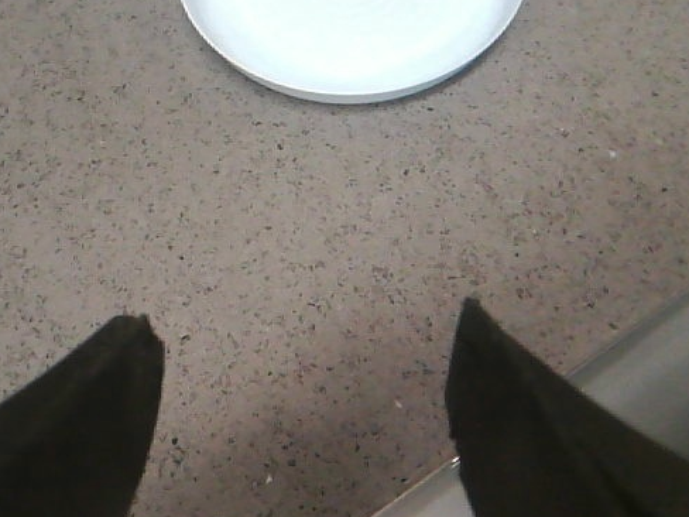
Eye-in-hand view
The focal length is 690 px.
Q1. Is the distance from the camera to the point at [414, 389] smaller than the distance from the camera to the point at [469, 156]?
A1. yes

Q2. The point at [119, 228] to the point at [211, 133], how far?
A2. approx. 2.5 inches

Q3. How far back from the lens is the point at [564, 277]?
A3. approx. 12.0 inches

